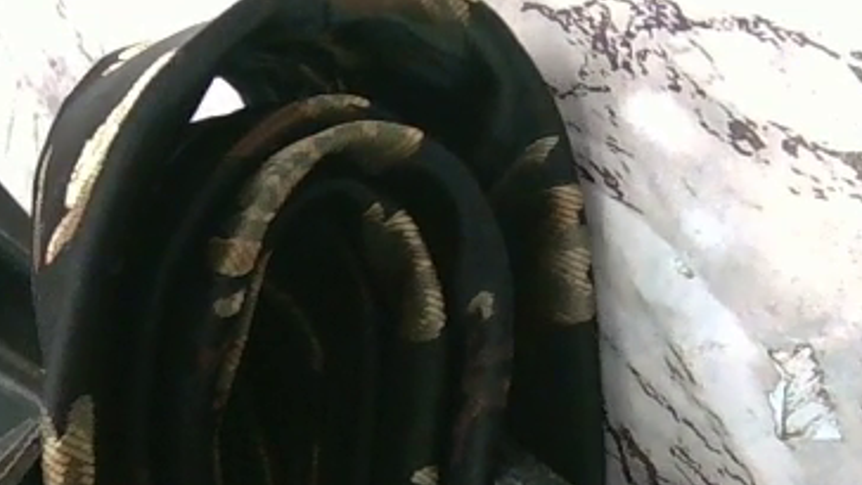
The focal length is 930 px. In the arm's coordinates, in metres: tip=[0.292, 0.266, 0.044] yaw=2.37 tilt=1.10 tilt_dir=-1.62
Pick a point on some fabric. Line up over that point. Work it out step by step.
Fabric: at (313, 294)
Spot straight below the gripper: (403, 411)
Offset right in the picture ≈ 0.022 m (as if seen from straight overhead; perspective puts the point's pixel left of the landing spot)
Offset up in the picture ≈ 0.026 m
Picture right, in the arm's axes = (cos(yaw), sin(yaw)) = (cos(2.37), sin(2.37)) = (-0.717, 0.697)
Picture up, in the arm's axes = (-sin(yaw), cos(yaw)) = (-0.697, -0.717)
Move = offset right * picture right + offset up * picture up = 0.022 * (-0.717, 0.697) + 0.026 * (-0.697, -0.717) = (-0.034, -0.003) m
Target = tip + move = (0.292, 0.266) + (-0.034, -0.003) = (0.258, 0.263) m
Distance to move = sqrt((-0.034)^2 + (-0.003)^2) = 0.034 m
Lined up already (within 0.02 m)? 0.034 >= 0.02, so no
